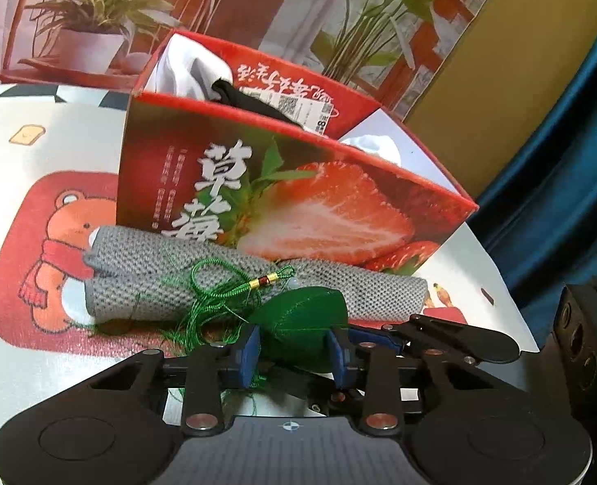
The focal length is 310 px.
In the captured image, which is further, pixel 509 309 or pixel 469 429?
pixel 509 309

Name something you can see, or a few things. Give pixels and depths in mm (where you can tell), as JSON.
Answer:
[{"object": "rolled grey knit cloth", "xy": [166, 283], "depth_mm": 169}, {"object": "green fabric sachet", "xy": [304, 324], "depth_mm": 156}, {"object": "cartoon bear mat", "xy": [43, 269], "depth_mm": 162}, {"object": "blue curtain", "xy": [575, 138]}, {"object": "red strawberry box", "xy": [297, 196], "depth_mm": 203}]

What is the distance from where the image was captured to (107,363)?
15.0 cm

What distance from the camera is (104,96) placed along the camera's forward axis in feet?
1.17

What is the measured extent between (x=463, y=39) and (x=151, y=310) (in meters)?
0.81

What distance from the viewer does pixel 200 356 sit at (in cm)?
9.2

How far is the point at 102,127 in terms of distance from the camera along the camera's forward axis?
0.974ft

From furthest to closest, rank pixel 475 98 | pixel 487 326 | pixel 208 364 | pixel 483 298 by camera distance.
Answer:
pixel 475 98 > pixel 483 298 > pixel 487 326 > pixel 208 364

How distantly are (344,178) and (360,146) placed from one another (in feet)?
0.45

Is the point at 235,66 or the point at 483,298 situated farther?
the point at 483,298

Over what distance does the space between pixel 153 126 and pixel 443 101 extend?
2.380 feet

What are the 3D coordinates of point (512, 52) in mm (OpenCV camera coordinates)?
(521, -472, 499)

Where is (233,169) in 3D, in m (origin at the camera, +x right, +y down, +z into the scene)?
(-0.038, -0.043, 0.174)

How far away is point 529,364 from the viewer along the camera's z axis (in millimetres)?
135

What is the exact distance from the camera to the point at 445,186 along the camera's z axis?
30.3cm

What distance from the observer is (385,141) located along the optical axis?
328 millimetres

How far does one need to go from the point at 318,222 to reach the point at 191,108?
4.91 inches

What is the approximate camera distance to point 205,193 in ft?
0.59
